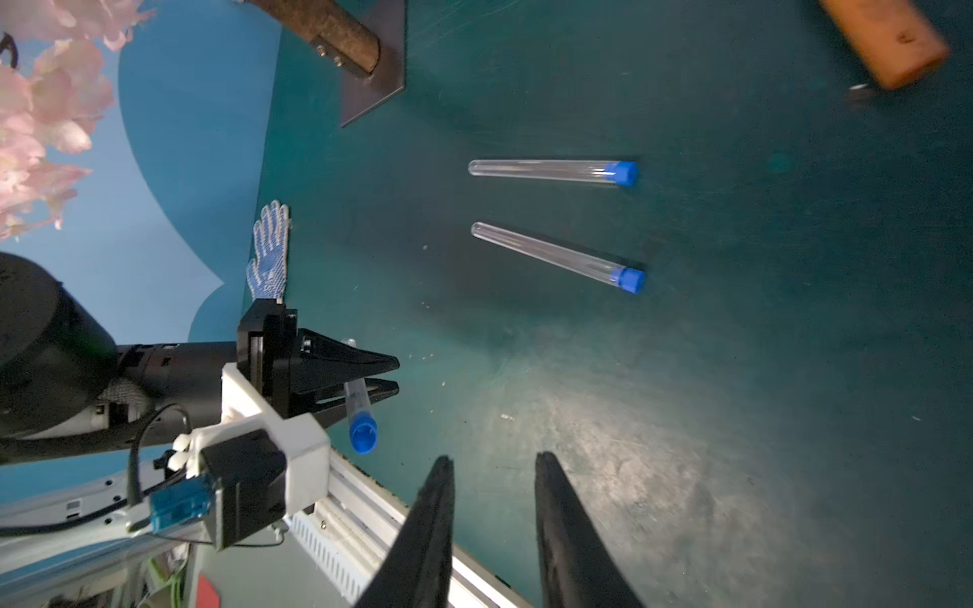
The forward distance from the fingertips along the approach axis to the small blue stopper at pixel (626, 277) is 16 cm.
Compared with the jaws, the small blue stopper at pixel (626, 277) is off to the right.
